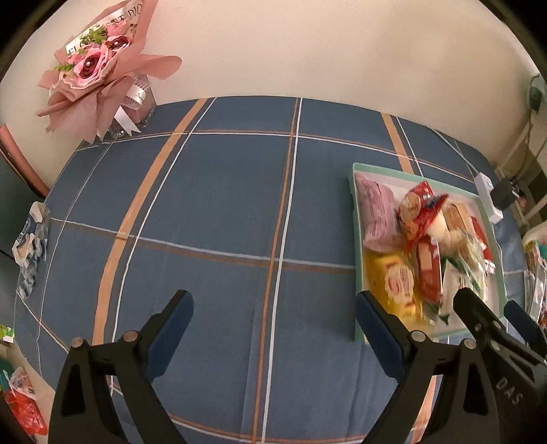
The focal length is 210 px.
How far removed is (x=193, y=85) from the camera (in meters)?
0.382

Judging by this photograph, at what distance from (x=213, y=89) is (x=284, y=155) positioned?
0.922 ft

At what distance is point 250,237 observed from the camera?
9.77 inches

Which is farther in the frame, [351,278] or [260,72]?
[260,72]

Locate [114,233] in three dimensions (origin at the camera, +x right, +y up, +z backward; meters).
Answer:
(-0.239, 0.002, -0.253)

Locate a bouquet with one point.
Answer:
[103, 68]

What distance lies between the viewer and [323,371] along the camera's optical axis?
17.9 centimetres

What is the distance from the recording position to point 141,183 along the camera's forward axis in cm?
29.3

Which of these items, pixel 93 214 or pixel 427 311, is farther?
pixel 93 214

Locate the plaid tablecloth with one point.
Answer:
(222, 212)

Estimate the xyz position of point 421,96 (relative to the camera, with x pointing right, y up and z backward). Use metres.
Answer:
(0.348, 0.323, -0.314)

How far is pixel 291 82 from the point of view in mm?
370

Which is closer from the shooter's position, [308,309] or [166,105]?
[308,309]

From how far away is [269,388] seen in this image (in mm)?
172

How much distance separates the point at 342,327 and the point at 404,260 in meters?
0.096

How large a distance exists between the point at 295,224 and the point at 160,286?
182mm

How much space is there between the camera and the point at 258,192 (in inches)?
10.94

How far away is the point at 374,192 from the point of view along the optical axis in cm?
22.8
